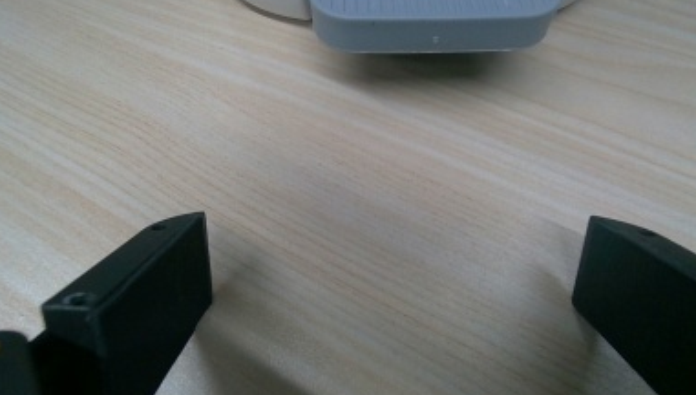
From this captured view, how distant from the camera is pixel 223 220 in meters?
0.11

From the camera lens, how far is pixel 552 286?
10.1cm

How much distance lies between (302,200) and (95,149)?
6.6 centimetres

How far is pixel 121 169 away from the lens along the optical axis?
0.387 feet

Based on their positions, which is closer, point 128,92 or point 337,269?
point 337,269

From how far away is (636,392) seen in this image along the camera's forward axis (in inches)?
3.50

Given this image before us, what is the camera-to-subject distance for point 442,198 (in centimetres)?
11.3

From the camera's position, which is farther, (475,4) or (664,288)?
(475,4)

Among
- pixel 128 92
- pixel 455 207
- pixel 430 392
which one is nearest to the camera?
pixel 430 392

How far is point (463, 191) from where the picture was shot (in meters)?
0.11

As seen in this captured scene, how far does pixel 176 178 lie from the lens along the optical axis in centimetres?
11.6

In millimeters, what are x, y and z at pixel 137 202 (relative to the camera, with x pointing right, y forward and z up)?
(-60, 113, -1)

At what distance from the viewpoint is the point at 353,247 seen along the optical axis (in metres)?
0.11

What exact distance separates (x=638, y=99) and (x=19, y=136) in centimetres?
19.8

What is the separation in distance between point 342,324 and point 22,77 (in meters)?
0.14

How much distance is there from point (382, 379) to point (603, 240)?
55mm

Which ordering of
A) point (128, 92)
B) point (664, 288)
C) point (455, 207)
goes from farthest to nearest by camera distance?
point (128, 92), point (455, 207), point (664, 288)

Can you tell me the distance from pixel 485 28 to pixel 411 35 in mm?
19

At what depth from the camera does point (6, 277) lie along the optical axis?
103mm

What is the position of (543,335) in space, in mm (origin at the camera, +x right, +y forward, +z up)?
(47, 95, -33)

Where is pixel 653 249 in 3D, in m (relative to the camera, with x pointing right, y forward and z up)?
(0.052, 0.067, -0.009)

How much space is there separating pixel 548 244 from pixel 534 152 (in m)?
0.03

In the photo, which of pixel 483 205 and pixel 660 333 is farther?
pixel 483 205
